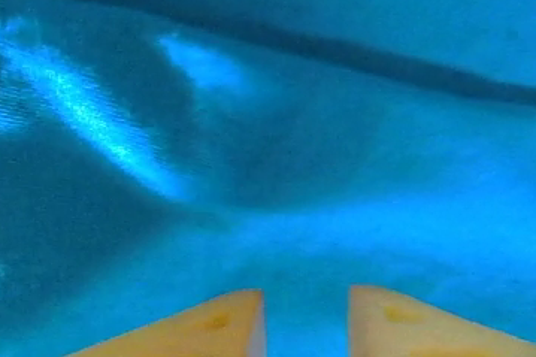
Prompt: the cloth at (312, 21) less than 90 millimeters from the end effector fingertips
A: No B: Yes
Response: B

